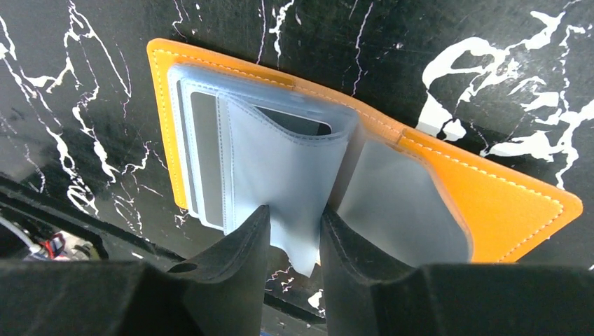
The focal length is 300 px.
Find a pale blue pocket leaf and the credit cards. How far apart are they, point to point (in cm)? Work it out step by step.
Pale blue pocket leaf: pixel (279, 168), depth ~ 11.7 cm
Credit cards: pixel (298, 124), depth ~ 10.7 cm
Offset across the image ~ 1.7 cm
Depth offset = 11.7 - 10.7 = 1.0 cm
Total distance = sqrt(offset across the image**2 + depth offset**2) = sqrt(1.7**2 + 1.0**2) = 2.0 cm
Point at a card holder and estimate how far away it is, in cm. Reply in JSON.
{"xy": [490, 210], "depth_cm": 11.4}
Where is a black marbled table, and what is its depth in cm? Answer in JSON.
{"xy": [420, 42], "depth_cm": 9.1}
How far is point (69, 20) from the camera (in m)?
0.127
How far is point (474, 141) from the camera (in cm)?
10.6
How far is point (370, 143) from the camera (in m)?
0.108
